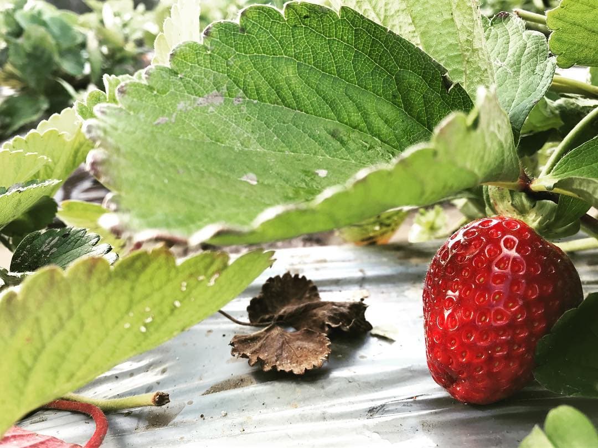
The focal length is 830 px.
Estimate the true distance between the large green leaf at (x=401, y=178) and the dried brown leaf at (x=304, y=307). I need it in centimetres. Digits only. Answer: 11.9
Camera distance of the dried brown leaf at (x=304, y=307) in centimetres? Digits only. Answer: 24.8
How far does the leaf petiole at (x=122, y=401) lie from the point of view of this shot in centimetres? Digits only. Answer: 20.7
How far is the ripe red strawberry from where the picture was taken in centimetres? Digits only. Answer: 18.5
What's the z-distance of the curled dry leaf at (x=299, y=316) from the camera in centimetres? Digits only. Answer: 24.5
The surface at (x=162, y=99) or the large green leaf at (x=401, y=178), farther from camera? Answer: surface at (x=162, y=99)
